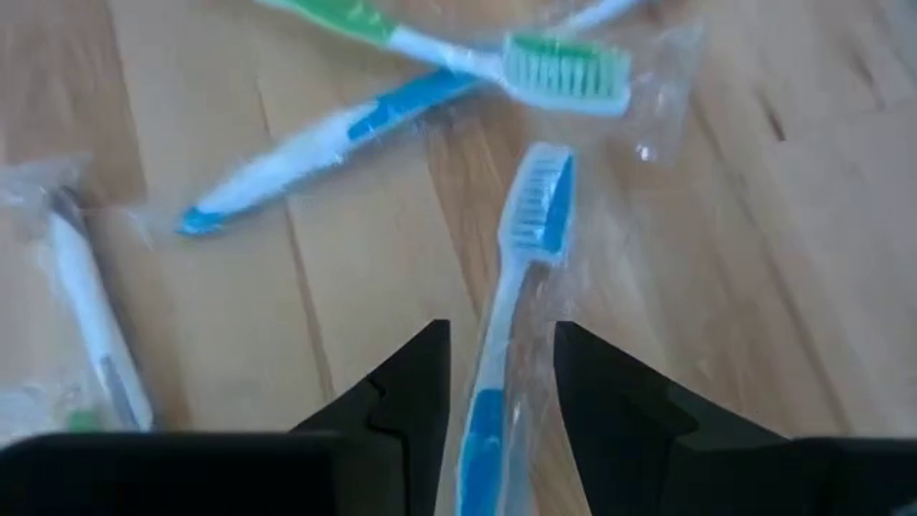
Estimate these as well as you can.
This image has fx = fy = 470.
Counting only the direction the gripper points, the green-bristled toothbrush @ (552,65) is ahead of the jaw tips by 0.6 inches.
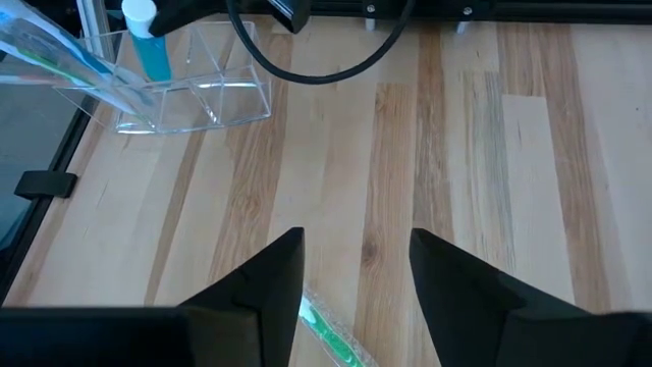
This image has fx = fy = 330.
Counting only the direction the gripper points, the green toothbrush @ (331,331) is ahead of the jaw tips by 4.3 inches.
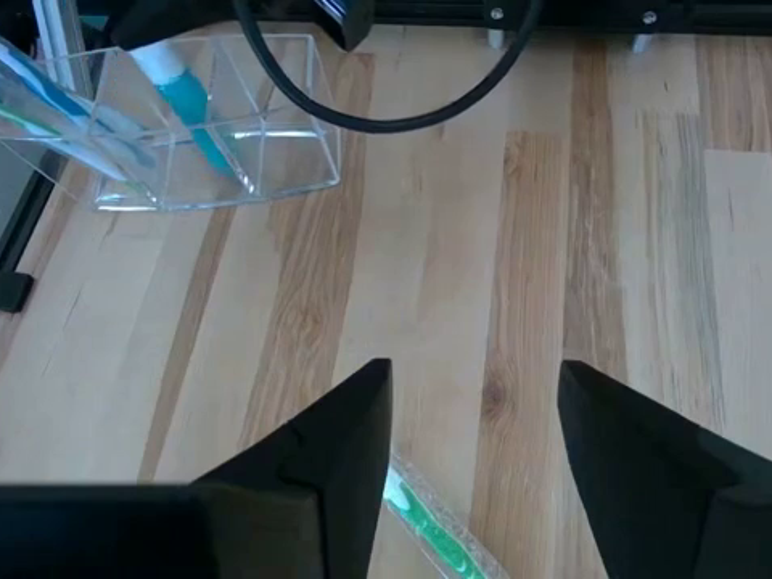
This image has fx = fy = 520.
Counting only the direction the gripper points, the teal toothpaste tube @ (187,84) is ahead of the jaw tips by 9.1 inches.
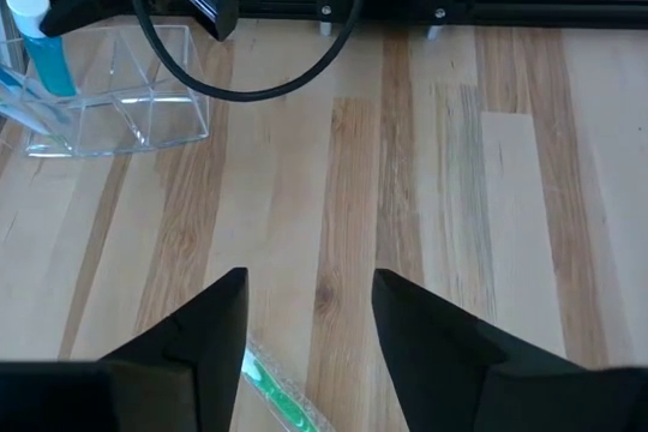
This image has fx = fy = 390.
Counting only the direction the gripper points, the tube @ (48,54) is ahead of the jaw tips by 7.0 inches.
